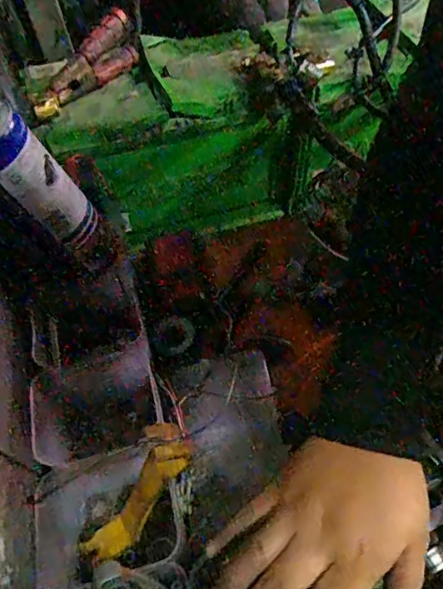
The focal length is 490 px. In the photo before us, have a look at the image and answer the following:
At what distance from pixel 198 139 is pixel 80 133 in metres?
0.128

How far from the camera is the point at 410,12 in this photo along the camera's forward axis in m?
0.590

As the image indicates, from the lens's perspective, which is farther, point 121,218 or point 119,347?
point 121,218

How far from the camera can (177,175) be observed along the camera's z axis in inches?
22.23

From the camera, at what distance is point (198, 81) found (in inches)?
22.03

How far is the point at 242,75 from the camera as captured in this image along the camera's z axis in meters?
0.537

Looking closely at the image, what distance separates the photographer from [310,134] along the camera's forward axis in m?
0.569

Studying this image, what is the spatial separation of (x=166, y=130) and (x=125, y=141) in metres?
0.047

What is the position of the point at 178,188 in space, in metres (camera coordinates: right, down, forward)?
(-0.050, -0.124, 0.568)

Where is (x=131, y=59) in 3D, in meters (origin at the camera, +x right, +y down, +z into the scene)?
(-0.107, -0.279, 0.578)

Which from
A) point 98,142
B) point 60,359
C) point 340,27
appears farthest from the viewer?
point 340,27

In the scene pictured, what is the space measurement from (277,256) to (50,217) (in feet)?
0.810

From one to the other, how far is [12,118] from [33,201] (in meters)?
0.066

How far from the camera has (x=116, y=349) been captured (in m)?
0.465

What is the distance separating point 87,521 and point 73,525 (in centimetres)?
1.2

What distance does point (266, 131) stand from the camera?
55.8 centimetres

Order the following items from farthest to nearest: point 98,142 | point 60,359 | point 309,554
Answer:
point 98,142
point 60,359
point 309,554

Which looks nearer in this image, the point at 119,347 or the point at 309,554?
the point at 309,554

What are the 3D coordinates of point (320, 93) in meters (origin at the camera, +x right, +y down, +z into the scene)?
(0.111, -0.226, 0.548)

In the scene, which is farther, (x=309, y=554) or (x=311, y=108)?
(x=311, y=108)

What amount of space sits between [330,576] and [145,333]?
0.288 m

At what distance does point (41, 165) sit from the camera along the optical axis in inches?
15.66

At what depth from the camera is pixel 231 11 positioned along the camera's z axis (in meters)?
0.695
